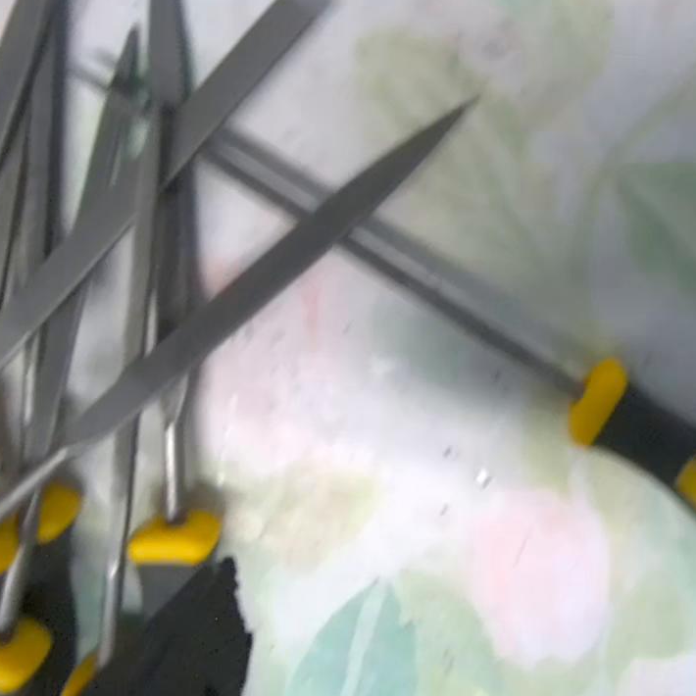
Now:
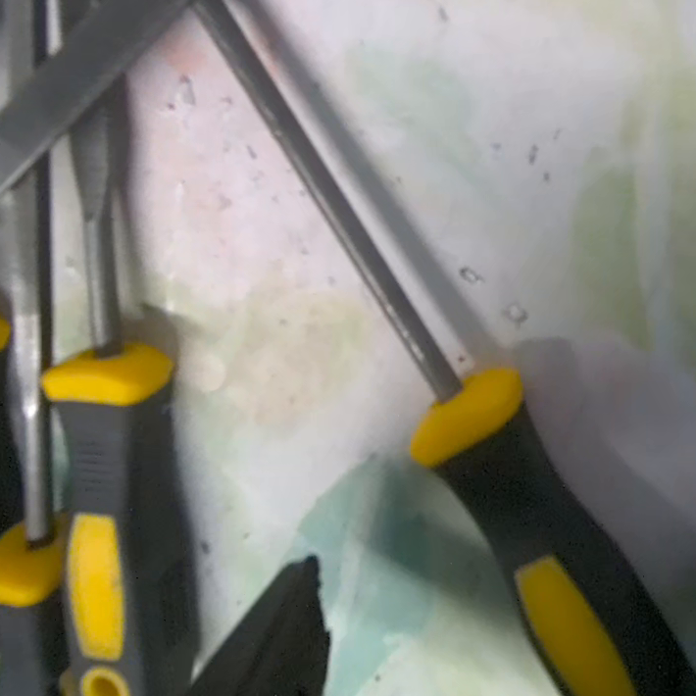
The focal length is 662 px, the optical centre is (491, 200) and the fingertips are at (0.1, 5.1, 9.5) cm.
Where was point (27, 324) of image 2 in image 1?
[117, 506]
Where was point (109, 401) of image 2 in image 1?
[184, 560]
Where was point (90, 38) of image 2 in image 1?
[218, 309]
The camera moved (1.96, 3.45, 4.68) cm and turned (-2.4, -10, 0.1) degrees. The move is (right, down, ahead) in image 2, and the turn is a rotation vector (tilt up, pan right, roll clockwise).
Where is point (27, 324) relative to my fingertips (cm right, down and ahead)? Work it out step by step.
Match in image 1: (117, 506)
Lens distortion: small
With the camera's turn undone = (117, 506) rotated by (2.4, 10, -0.1) degrees = (262, 452)
Disparity in x = 262 - 27 = 235 px
Pixels from centre = 262 - 491 = -229 px
Depth = (focal length · move right - pixels from centre · move ahead) / disparity = (662 · 1.96 - (-229) · 4.68) / 235 = (1297.52 - (-1071.72)) / 235 = 2369.24 / 235 = 10.1 cm
Right of the camera = (x - centre x) · depth / focal length = (27 - 491) · 10.1 / 662 = -7.1 cm
Down from the camera = (y - centre y) · depth / focal length = (324 - 200) · 10.1 / 662 = 1.9 cm
Offset = (right, down, depth) - fingertips = (-7.1, 1.9, 10.1) - (0.1, 5.1, 9.5) = (-7.2, -3.2, 0.6) cm
If I closed now, would that point be between the fingertips? no
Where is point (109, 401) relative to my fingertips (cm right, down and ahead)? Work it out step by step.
Match in image 1: (184, 560)
Lens distortion: small
With the camera's turn undone = (184, 560) rotated by (2.4, 10, -0.1) degrees = (320, 505)
Disparity in x = 320 - 109 = 211 px
Pixels from centre = 320 - 491 = -171 px
Depth = (focal length · move right - pixels from centre · move ahead) / disparity = (662 · 1.96 - (-171) · 4.68) / 211 = (1297.52 - (-800.28)) / 211 = 2097.8 / 211 = 9.9 cm
Right of the camera ≈ -5.8 cm
Down from the camera ≈ 2.8 cm
Offset = (right, down, depth) - fingertips = (-5.8, 2.8, 9.9) - (0.1, 5.1, 9.5) = (-5.9, -2.3, 0.4) cm
If I closed now, would that point be between the fingertips? no
